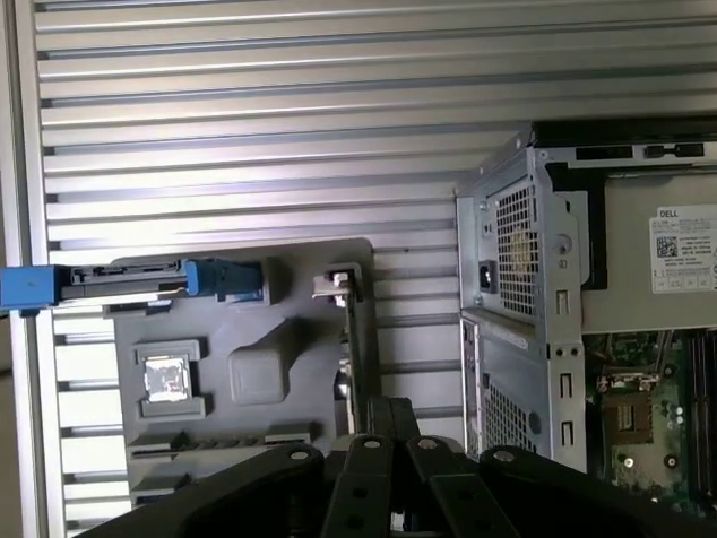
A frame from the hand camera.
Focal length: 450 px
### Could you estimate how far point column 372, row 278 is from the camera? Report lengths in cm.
37.1 cm.

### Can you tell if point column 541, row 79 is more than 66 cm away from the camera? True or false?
False.

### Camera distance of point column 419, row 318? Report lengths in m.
0.371 m.

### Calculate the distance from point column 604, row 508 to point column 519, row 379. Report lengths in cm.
15.6 cm.

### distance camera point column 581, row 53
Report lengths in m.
0.367 m.

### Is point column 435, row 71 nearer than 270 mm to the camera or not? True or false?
False.

